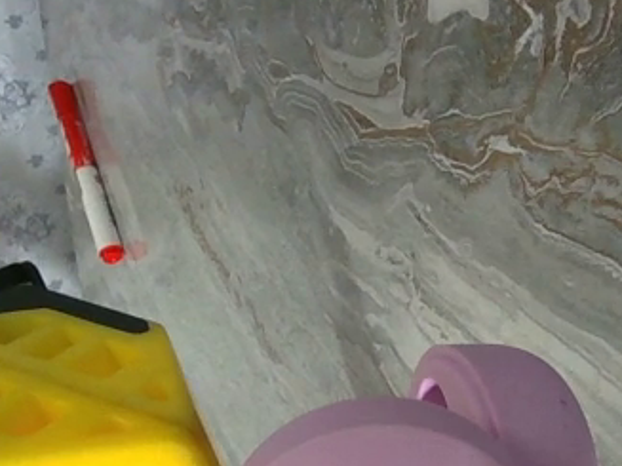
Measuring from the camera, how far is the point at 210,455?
11.7 cm

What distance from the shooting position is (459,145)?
17.2 centimetres

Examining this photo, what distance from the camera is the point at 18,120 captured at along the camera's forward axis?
68.2 cm

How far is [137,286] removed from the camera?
1.571 feet

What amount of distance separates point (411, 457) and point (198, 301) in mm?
299

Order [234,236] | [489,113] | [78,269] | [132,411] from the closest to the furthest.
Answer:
[132,411], [489,113], [234,236], [78,269]

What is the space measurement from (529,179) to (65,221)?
623mm

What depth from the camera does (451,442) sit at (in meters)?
0.078

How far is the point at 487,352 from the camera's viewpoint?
106 mm

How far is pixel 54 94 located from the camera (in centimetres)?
54.3

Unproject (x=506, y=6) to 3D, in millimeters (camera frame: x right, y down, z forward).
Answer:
(40, -45, 153)

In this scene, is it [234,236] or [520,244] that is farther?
[234,236]

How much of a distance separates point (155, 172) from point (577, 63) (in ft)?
0.961

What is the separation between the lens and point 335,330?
0.241m

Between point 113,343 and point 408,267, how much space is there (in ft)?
0.278

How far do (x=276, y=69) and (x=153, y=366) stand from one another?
142 mm

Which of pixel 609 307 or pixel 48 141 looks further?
pixel 48 141

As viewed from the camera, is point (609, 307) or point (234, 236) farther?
point (234, 236)

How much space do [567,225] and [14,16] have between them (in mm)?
630

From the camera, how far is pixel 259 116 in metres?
0.270

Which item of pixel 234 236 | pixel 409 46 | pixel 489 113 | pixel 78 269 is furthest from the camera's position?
pixel 78 269

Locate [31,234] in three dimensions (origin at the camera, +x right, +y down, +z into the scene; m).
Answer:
(-0.253, 0.004, 0.700)

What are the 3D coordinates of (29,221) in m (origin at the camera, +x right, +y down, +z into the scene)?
(-0.253, -0.008, 0.698)
